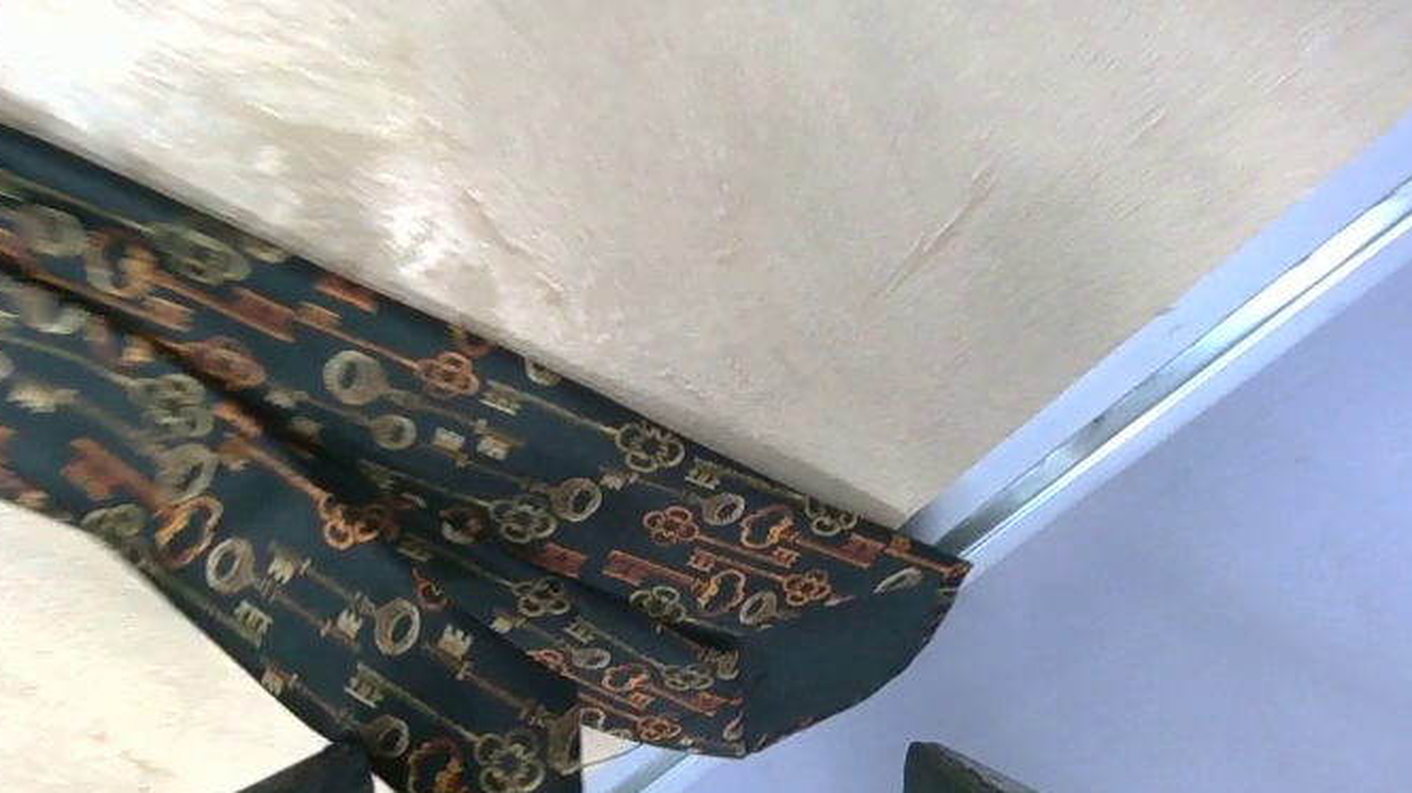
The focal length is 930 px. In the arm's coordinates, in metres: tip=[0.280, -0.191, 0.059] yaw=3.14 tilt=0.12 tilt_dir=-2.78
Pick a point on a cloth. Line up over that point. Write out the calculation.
Cloth: pixel (483, 568)
Spot straight below the gripper: (606, 554)
Error right in the picture ≈ -0.024 m
Error up in the picture ≈ -0.003 m
Picture right, in the arm's axes = (cos(yaw), sin(yaw)) = (cos(3.14), sin(3.14)) = (-1.000, 0.002)
Picture up, in the arm's axes = (-sin(yaw), cos(yaw)) = (-0.002, -1.000)
Move = error right * picture right + error up * picture up = -0.024 * (-1.000, 0.002) + (-0.003) * (-0.002, -1.000) = (0.024, 0.003) m
Goal = tip + move = (0.280, -0.191) + (0.024, 0.003) = (0.304, -0.188) m
Length of the move = sqrt(0.024^2 + 0.003^2) = 0.024 m
Lined up before the move (within 0.02 m)? 0.024 >= 0.02, so no
